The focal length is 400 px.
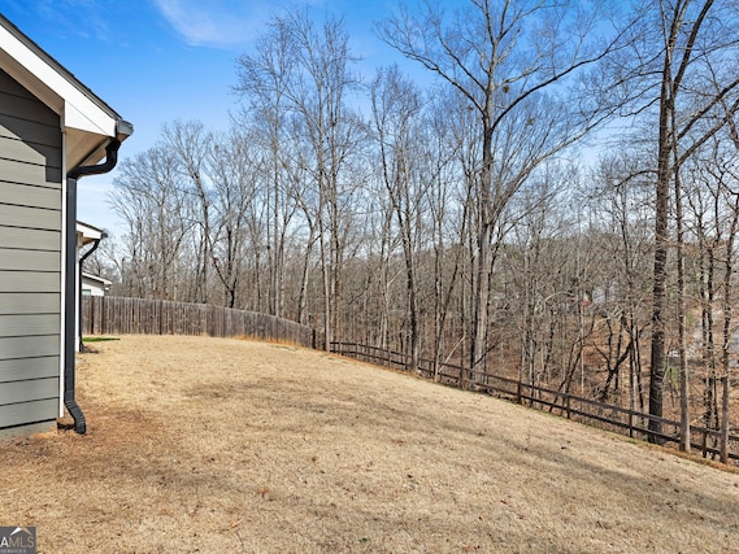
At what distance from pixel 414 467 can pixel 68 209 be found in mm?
4451

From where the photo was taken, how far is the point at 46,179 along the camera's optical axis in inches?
154

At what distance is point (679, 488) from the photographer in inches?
195

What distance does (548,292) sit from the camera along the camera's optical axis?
1958cm

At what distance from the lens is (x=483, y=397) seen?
33.2 ft

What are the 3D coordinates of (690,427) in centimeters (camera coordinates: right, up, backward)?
(647, -304, -816)

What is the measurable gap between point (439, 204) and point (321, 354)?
29.6 ft

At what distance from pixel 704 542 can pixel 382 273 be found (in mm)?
20541

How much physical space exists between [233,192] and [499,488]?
84.6 ft

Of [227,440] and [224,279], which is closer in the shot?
[227,440]

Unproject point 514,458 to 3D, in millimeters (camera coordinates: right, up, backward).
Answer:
(1783, -2231, -4961)

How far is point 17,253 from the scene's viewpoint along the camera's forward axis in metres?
3.78

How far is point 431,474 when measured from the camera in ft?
13.5

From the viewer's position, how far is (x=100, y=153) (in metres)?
4.59

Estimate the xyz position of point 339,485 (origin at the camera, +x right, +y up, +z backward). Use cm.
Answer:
(-27, -189, -364)

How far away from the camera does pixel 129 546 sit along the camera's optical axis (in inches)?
98.3

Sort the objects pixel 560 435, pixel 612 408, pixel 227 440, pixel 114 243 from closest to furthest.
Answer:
pixel 227 440
pixel 560 435
pixel 612 408
pixel 114 243

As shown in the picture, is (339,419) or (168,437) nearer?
(168,437)

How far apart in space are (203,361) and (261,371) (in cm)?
140

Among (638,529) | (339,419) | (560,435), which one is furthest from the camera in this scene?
(560,435)

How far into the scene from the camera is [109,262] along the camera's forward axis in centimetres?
3461

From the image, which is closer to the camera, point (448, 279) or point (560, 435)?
point (560, 435)

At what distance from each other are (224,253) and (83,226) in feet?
67.2
